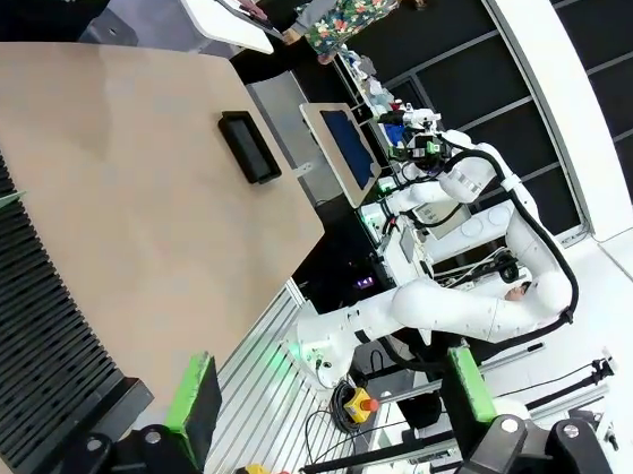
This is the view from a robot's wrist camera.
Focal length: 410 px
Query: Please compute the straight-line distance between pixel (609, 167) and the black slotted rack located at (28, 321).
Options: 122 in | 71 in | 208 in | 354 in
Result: 208 in
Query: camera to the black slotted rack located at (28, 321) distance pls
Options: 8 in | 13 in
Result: 13 in
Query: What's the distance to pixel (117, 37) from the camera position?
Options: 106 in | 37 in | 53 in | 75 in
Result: 53 in
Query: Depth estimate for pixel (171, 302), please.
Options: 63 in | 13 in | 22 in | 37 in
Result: 22 in
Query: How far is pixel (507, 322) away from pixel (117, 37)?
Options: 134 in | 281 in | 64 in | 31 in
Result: 64 in
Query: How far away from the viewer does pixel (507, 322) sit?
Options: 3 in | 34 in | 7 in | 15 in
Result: 34 in
